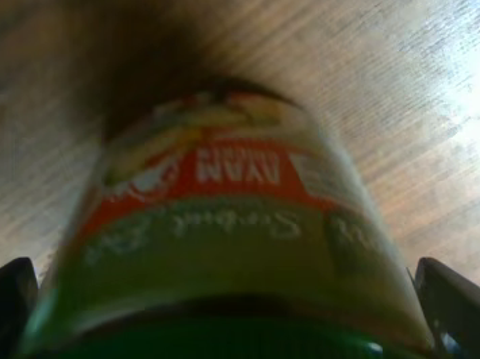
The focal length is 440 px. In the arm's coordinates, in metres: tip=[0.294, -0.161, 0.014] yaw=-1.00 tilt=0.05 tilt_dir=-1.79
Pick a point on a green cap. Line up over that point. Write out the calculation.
Green cap: at (199, 339)
Where the gripper would land: (224, 208)
Error right in the image ≈ -0.004 m
Error up in the image ≈ 0.032 m, after correcting for the viewing angle (in raw pixels, the point is below the landing spot)
Image right, in the arm's axes = (cos(yaw), sin(yaw)) = (cos(-1.00), sin(-1.00)) = (0.540, -0.841)
Image up, in the arm's axes = (-sin(yaw), cos(yaw)) = (0.841, 0.540)
Move = error right × image right + error up × image up = -0.004 × (0.540, -0.841) + 0.032 × (0.841, 0.540) = (0.025, 0.021) m
Target = tip + move = (0.294, -0.161) + (0.025, 0.021) = (0.319, -0.140) m
Distance to move = √(0.025² + 0.021²) = 0.033 m
Lined up already (within 0.02 m)? 0.033 ≥ 0.02, so no
